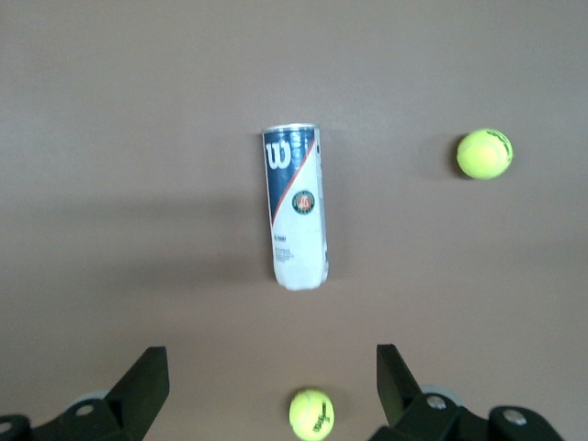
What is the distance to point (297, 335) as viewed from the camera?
55.0 centimetres

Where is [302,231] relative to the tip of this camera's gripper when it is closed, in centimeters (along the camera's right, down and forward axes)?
(1.9, -4.8, 28.4)

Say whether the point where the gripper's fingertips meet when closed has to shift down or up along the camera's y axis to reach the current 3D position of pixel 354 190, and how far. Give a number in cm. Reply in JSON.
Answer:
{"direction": "up", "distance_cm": 10.5}

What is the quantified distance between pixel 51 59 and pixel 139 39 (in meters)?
0.117

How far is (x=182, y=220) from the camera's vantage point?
1.673 ft

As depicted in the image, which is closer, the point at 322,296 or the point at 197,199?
the point at 197,199

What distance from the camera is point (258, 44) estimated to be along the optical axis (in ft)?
1.557

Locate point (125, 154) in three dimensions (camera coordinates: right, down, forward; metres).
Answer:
(-0.236, -0.093, 0.490)

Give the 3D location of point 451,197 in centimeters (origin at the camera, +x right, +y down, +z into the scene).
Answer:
(23.0, -3.7, 52.5)

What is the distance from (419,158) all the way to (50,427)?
0.503m

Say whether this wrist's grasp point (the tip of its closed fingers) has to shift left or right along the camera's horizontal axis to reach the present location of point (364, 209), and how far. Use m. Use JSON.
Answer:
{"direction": "right", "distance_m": 0.111}

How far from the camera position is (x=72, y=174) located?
1.607ft

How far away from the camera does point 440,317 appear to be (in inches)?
21.93

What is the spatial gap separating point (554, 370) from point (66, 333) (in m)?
0.780

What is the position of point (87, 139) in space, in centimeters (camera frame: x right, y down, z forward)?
(-28.5, -11.3, 48.3)

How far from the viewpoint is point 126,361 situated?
54.1 centimetres

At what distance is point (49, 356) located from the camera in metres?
0.533

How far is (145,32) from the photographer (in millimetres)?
464

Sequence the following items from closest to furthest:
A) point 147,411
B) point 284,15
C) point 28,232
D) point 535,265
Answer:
point 147,411 → point 284,15 → point 28,232 → point 535,265

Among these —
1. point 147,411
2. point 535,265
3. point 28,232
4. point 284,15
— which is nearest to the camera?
point 147,411

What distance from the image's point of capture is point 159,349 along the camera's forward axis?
0.154 metres

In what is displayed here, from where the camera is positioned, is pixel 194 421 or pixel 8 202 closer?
pixel 8 202

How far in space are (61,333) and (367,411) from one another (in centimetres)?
49.3

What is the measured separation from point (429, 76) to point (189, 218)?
15.46 inches

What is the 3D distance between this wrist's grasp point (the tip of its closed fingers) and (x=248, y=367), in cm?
43.0

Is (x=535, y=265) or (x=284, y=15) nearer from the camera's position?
(x=284, y=15)

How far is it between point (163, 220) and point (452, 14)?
1.618 ft
